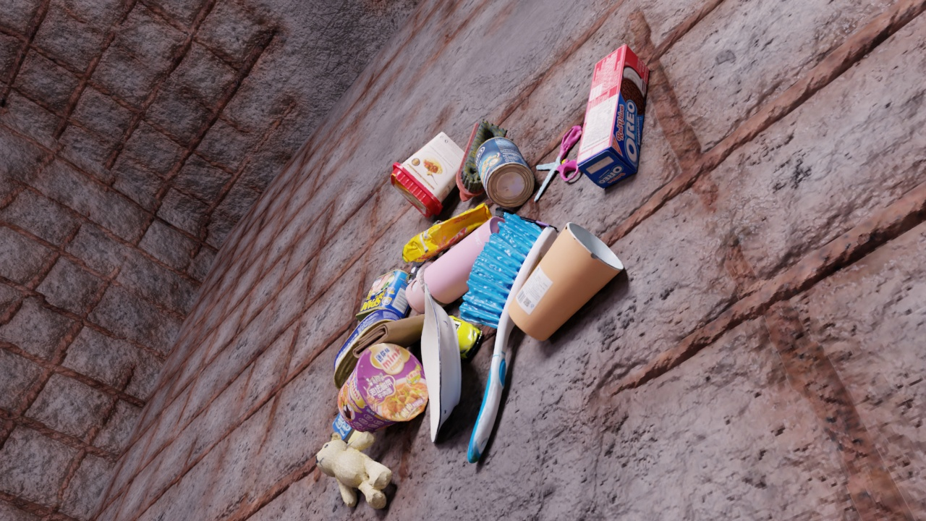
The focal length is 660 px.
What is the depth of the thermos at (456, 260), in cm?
97.9
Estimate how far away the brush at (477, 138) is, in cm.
115.6
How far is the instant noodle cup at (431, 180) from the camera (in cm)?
122.0
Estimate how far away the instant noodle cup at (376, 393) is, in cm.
92.5
